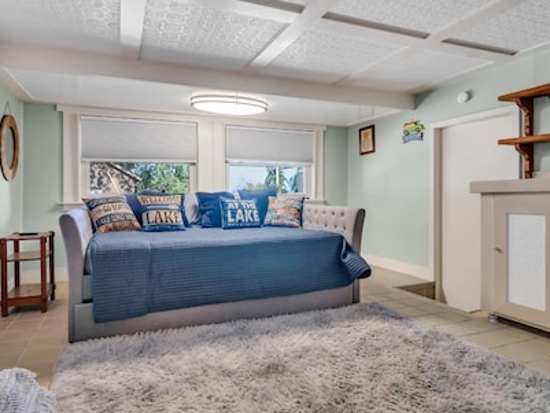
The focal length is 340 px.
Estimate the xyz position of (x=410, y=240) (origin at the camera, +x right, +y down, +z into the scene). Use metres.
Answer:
(1.73, 0.43, 4.45)

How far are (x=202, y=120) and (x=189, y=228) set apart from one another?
180cm

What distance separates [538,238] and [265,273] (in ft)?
6.37

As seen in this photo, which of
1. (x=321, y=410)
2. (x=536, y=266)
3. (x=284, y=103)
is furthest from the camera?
(x=284, y=103)

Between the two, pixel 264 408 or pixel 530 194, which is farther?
pixel 530 194

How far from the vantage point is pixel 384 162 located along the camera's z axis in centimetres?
486

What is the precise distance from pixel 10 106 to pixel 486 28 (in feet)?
14.4

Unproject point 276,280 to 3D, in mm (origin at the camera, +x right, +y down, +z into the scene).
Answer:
(0, 583, 2687)

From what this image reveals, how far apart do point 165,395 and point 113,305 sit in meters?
0.85

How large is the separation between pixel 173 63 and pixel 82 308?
2.27 m

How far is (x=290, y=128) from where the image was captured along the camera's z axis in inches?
203

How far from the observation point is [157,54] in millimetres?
2901

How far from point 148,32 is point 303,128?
306 centimetres

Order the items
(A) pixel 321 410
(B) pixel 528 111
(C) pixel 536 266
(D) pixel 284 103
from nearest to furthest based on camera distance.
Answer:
(A) pixel 321 410, (C) pixel 536 266, (B) pixel 528 111, (D) pixel 284 103

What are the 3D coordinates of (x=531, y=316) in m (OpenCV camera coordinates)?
(1.79, 0.77, 2.50)

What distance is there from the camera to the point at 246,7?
7.10 ft

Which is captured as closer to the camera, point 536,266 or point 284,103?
point 536,266

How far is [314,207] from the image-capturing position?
138 inches

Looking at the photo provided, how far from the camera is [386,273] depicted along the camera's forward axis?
453 cm

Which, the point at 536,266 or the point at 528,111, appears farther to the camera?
the point at 528,111

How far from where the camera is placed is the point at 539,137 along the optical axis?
2849 millimetres

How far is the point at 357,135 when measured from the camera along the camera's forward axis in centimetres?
539

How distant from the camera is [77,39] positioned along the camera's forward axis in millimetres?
2577
